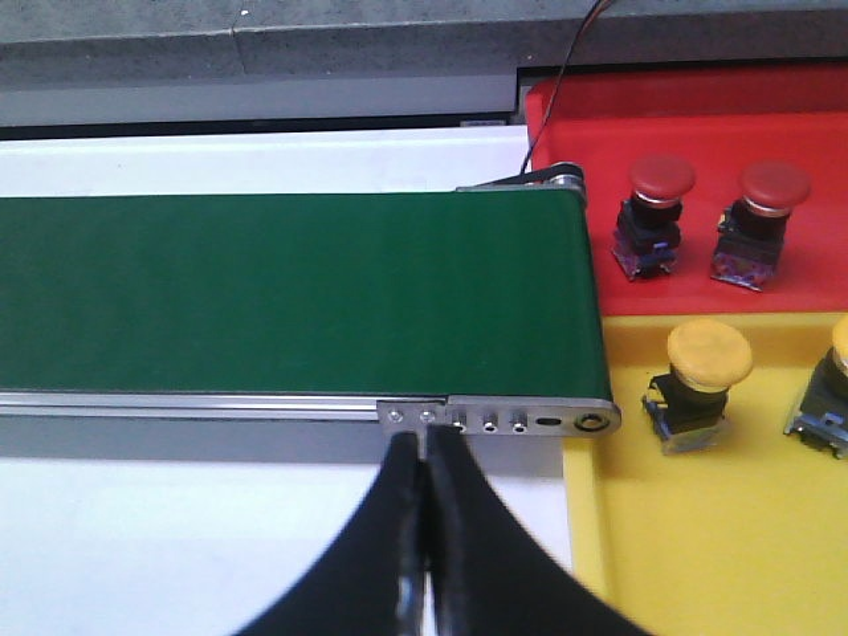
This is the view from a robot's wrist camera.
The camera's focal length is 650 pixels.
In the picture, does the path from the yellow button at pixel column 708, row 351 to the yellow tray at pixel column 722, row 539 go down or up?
down

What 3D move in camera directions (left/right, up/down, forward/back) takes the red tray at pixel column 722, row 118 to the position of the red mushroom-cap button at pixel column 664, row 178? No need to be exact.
left 11 cm, down 8 cm, back 16 cm

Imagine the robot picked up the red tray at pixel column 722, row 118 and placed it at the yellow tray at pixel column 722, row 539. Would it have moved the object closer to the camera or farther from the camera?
closer

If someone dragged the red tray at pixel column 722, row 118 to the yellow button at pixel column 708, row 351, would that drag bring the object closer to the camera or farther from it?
closer

